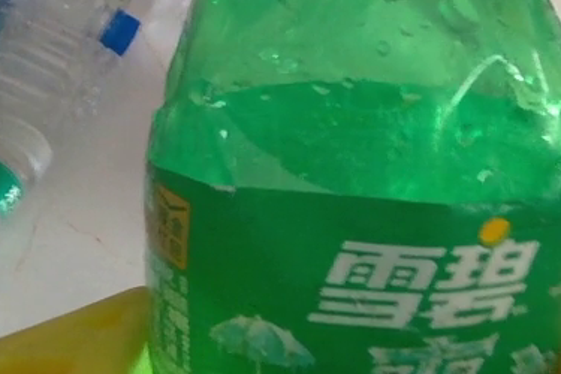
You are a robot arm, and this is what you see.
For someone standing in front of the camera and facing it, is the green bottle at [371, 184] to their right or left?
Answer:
left
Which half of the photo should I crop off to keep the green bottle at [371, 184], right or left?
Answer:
left
